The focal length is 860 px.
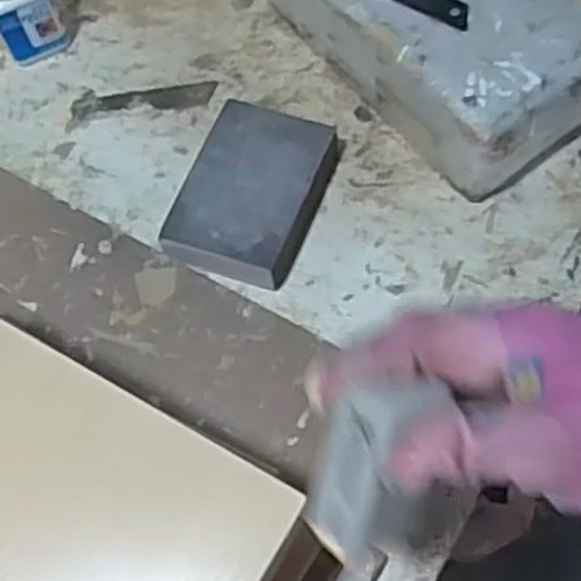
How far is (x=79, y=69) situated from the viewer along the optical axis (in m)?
0.561

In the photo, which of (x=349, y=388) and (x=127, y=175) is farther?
(x=127, y=175)

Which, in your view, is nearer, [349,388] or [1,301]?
[349,388]

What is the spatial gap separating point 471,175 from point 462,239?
0.038 m

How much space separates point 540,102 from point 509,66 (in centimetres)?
2.5

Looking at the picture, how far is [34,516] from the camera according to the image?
1.074ft

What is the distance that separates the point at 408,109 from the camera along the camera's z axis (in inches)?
18.65

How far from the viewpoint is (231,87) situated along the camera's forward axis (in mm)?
543

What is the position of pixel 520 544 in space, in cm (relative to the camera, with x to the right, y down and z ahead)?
(32.9, 36.4, 121.0)

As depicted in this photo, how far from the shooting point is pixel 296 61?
0.550 meters

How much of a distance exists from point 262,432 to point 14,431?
0.430ft

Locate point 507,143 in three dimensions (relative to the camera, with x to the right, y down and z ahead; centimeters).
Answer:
(11.2, -7.6, 44.7)

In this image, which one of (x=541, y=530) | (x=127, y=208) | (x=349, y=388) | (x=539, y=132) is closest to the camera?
(x=349, y=388)

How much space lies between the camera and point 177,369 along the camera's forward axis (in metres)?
0.446

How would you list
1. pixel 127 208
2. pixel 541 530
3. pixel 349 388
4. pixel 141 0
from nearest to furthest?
1. pixel 349 388
2. pixel 127 208
3. pixel 141 0
4. pixel 541 530

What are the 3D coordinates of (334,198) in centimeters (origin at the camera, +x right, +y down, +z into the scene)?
(2.6, -5.3, 50.0)

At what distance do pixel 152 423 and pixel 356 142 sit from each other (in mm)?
245

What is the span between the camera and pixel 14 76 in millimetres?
564

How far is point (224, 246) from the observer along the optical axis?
1.523ft

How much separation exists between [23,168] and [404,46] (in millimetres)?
241

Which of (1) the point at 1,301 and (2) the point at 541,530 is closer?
(1) the point at 1,301

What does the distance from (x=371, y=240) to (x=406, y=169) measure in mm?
52

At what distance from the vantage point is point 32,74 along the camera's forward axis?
0.563 metres
